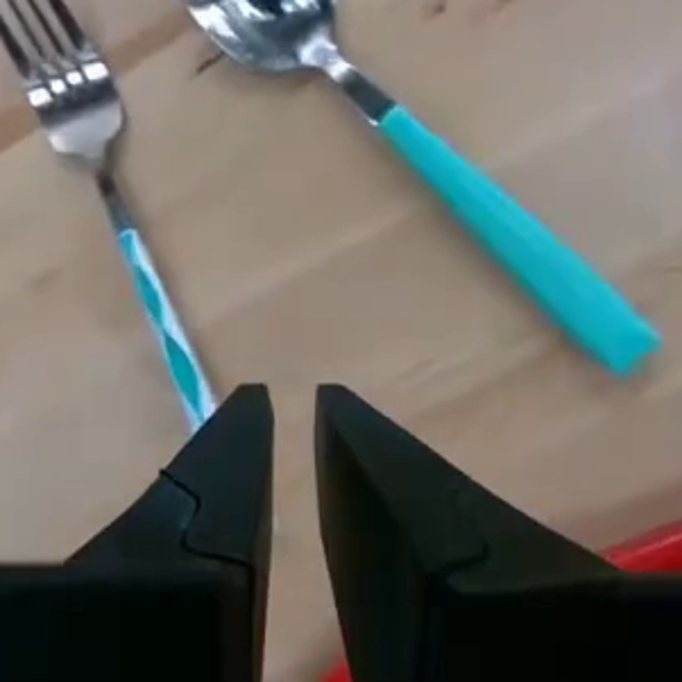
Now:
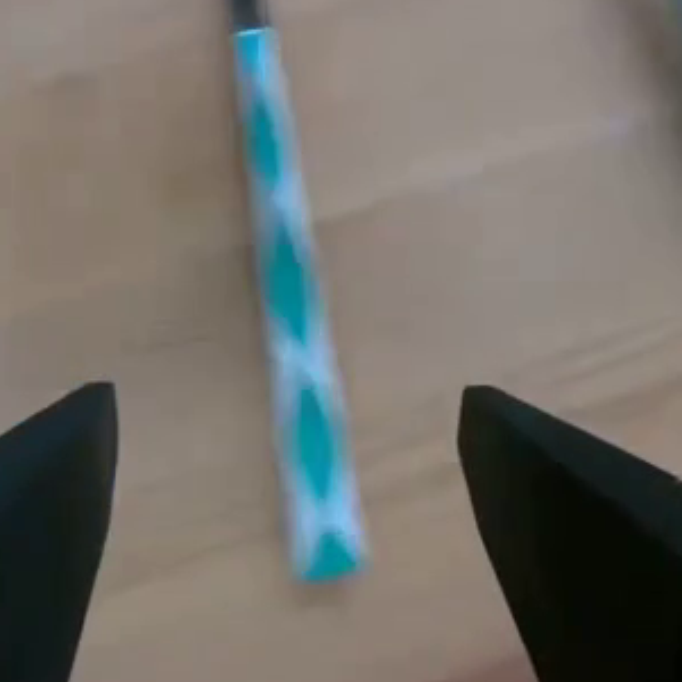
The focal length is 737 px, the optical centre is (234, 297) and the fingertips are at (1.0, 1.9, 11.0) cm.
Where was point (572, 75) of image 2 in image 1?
[337, 205]
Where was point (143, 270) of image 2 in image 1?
[102, 377]
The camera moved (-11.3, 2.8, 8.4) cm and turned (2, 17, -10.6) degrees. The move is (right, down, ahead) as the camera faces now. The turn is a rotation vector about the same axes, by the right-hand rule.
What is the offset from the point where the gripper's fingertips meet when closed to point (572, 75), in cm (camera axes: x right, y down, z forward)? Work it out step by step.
In image 1: (337, 205)
Lens distortion: small
Without the rotation = (337, 205) rotated by (-2, -17, 10.6) degrees = (131, 231)
Disparity in x = 131 − 572 = -441 px
Pixels from centre = 131 − 234 = -103 px
Depth = (focal length × move right − pixels from centre × move ahead) / disparity = (737 × (-11.3) − (-103) × 8.4) / (-441) = (-8328.1 − (-865.2)) / (-441) = -7462.9 / (-441) = 16.9 cm
Right of the camera = (x − centre x) × depth / focal length = (572 − 234) × 16.9 / 737 = 7.8 cm
Down from the camera = (y − centre y) × depth / focal length = (75 − 297) × 16.9 / 737 = -5.1 cm
Offset = (right, down, depth) − fingertips = (7.8, -5.1, 16.9) − (1.0, 1.9, 11.0) = (6.8, -7.0, 5.9) cm
Between the fingers? no
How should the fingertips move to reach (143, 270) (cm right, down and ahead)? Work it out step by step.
In image 1: (102, 377)
Lens distortion: small
Without the rotation = (102, 377) rotated by (-2, -17, 10.6) degrees = (-161, 363)
Disparity in x = -161 − 143 = -304 px
Pixels from centre = -161 − 234 = -395 px
Depth = (focal length × move right − pixels from centre × move ahead) / disparity = (737 × (-11.3) − (-395) × 8.4) / (-304) = (-8328.1 − (-3318)) / (-304) = -5010.1 / (-304) = 16.5 cm
Right of the camera = (x − centre x) × depth / focal length = (143 − 234) × 16.5 / 737 = -2.0 cm
Down from the camera = (y − centre y) × depth / focal length = (270 − 297) × 16.5 / 737 = -0.6 cm
Offset = (right, down, depth) − fingertips = (-2.0, -0.6, 16.5) − (1.0, 1.9, 11.0) = (-3.0, -2.5, 5.5) cm
Between the fingers? no
